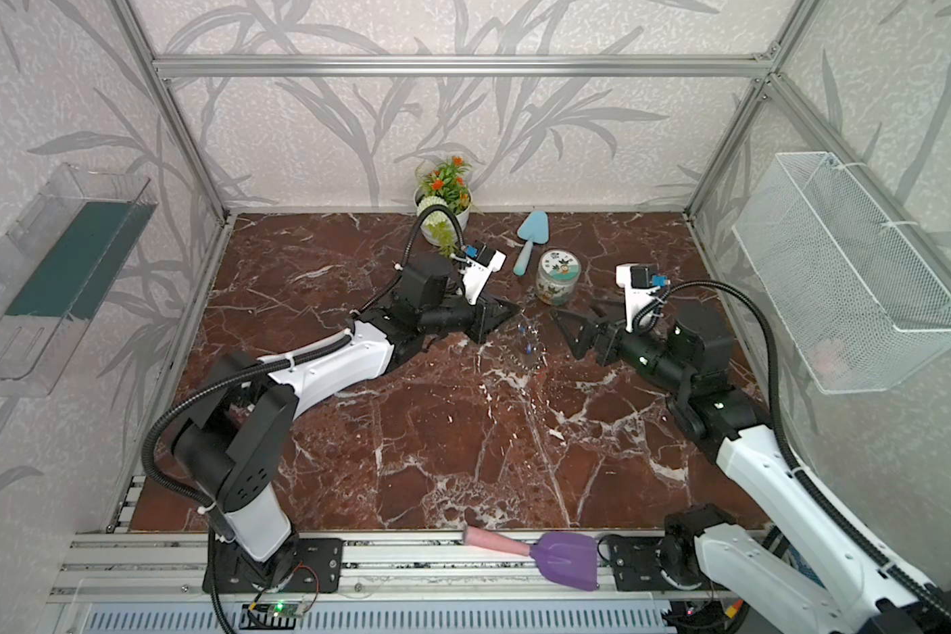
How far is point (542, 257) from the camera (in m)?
1.041
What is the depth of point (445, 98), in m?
1.058
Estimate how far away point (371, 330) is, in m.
0.640
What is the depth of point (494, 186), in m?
1.240
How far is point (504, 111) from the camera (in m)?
1.082
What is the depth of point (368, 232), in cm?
120.7
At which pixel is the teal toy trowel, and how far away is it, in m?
(535, 228), 1.194 m
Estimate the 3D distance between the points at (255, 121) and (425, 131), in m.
0.371
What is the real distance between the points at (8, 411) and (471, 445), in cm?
68.2
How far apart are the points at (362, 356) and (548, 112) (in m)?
0.734
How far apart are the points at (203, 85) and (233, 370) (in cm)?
75.9
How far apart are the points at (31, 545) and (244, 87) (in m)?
0.837
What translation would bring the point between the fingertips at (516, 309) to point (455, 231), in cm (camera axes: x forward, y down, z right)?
-6.7, -12.6, -10.3
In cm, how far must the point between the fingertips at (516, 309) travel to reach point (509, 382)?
19.7
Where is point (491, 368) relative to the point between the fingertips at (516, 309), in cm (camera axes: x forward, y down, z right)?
14.9, 13.0, -2.6
